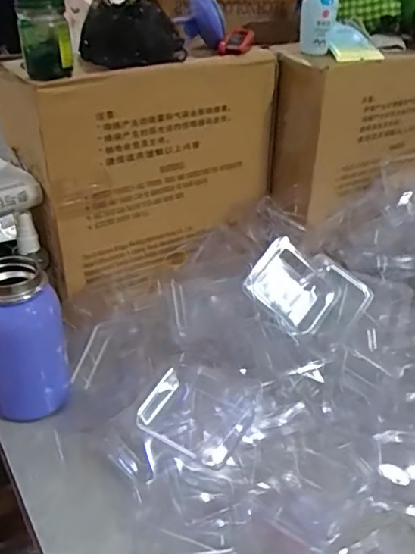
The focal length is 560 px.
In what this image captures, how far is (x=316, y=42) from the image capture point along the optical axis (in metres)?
0.654

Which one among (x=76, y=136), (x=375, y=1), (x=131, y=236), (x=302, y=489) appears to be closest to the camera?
(x=302, y=489)

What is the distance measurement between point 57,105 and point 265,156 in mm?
268

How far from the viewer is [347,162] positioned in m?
0.696

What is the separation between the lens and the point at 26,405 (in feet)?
1.723

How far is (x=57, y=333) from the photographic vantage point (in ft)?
1.690

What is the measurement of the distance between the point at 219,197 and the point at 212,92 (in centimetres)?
12.6

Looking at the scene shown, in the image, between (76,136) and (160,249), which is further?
(160,249)

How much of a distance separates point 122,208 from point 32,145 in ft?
0.358

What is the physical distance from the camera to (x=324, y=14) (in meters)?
0.635

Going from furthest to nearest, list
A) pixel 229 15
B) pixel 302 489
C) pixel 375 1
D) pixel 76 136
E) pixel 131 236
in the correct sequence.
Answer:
pixel 229 15
pixel 375 1
pixel 131 236
pixel 76 136
pixel 302 489

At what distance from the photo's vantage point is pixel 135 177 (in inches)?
24.14

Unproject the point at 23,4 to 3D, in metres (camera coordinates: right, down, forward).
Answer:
(-0.159, -0.235, 0.503)

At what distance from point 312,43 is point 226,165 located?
16.7 cm

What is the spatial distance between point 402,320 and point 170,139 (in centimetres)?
31.6

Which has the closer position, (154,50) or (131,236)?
(154,50)

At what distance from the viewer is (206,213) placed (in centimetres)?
69.1

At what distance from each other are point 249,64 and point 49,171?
0.250 meters

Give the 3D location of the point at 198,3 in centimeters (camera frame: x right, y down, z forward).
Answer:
(-1.0, -30.6, 64.8)

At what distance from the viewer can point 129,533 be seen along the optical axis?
0.426 meters

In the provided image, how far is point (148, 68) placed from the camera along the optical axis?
0.575 m

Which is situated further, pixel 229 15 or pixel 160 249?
pixel 229 15

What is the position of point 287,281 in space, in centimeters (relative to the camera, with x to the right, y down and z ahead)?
(8.5, 0.5, 58.9)
